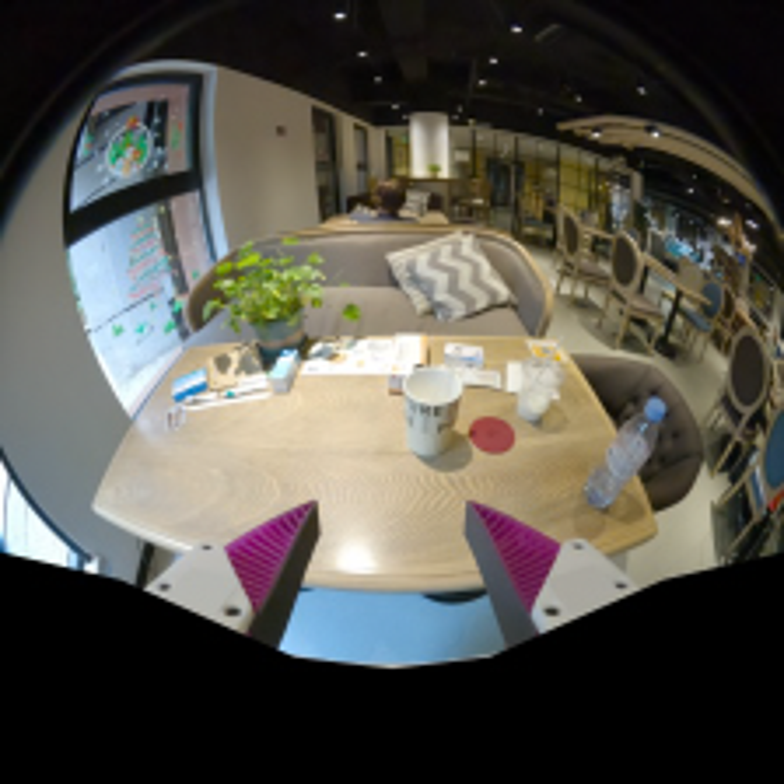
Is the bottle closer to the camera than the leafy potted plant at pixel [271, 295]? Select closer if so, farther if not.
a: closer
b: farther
a: closer
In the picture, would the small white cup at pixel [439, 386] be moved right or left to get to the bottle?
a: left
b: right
b: right
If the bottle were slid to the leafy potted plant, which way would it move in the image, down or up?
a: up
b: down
a: up
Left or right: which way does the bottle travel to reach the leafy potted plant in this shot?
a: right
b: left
b: left
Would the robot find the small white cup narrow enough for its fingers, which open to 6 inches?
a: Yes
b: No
a: Yes
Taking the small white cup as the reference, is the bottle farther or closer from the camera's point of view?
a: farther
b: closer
b: closer
